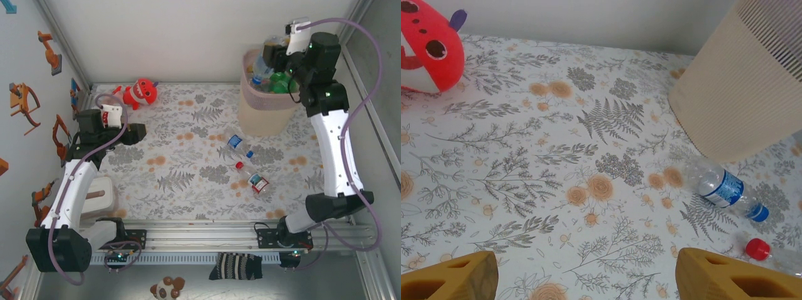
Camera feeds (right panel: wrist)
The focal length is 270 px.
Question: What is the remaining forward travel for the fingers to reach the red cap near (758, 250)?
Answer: roughly 0.245m

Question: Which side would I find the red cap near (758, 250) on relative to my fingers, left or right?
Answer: right

